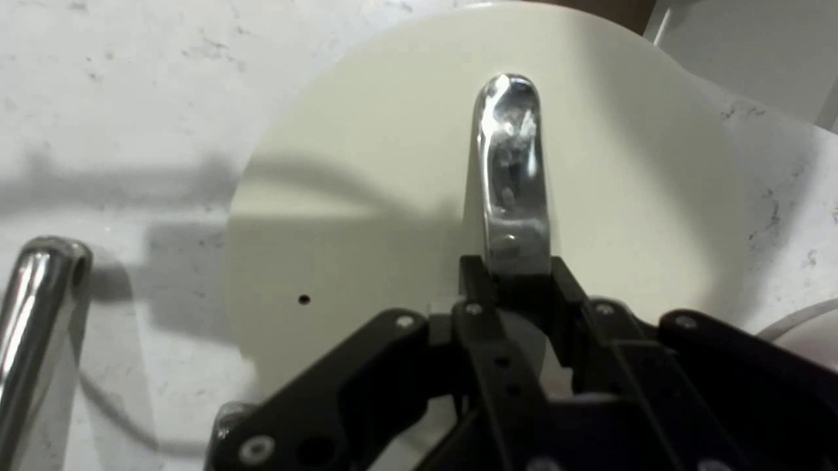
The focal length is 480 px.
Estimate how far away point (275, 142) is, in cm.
15.5
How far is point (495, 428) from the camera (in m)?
0.08
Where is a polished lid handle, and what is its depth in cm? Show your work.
Pixel: (514, 163)
Edge pixels: (505, 73), (519, 275)
Span in pixels = √((519 - 505)² + (275 - 73)²) = 202 px
Physical span ≈ 6.4 cm
Distance from the camera = focal length · physical span / span in pixels = 480 · 6.4 / 202 = 15.2 cm
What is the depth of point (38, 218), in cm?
18.2
